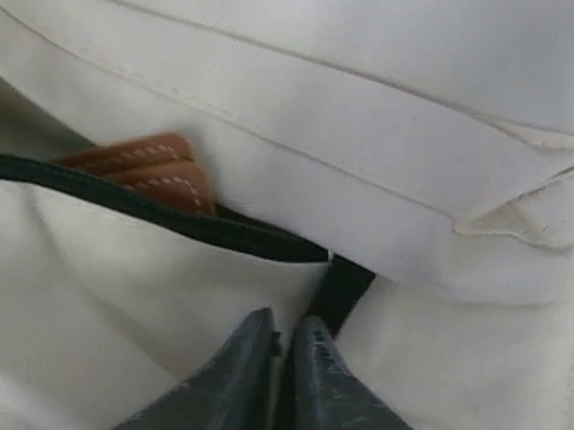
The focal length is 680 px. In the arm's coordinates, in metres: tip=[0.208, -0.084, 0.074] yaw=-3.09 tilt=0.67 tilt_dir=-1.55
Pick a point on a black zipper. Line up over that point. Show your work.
Black zipper: at (239, 236)
Spot straight below the gripper: (287, 305)
Gap right in the picture ≈ -0.010 m
Gap up in the picture ≈ 0.019 m
Picture right, in the arm's axes = (cos(yaw), sin(yaw)) = (cos(-3.09), sin(-3.09)) = (-0.999, -0.052)
Picture up, in the arm's axes = (-sin(yaw), cos(yaw)) = (0.052, -0.999)
Move = gap right × picture right + gap up × picture up = -0.010 × (-0.999, -0.052) + 0.019 × (0.052, -0.999) = (0.011, -0.018) m
Target = tip + move = (0.208, -0.084) + (0.011, -0.018) = (0.219, -0.102) m
Distance to move = √(0.011² + (-0.018)²) = 0.021 m
Already lined up (within 0.02 m)? 0.021 ≥ 0.02, so no
